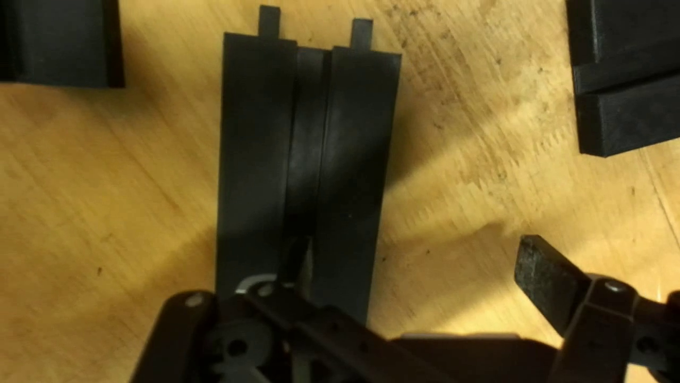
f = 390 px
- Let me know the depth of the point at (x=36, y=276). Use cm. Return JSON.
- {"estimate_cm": 16.5}
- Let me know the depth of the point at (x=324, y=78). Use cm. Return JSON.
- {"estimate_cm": 15.1}
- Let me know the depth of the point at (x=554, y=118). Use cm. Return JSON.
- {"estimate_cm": 16.9}
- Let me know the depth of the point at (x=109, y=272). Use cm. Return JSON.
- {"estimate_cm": 16.7}
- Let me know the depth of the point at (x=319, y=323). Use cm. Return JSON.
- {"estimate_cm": 9.1}
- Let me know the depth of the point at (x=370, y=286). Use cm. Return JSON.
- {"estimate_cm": 17.1}
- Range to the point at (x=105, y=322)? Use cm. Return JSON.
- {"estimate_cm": 17.2}
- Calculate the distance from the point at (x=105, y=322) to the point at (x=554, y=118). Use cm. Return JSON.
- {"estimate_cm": 21.6}
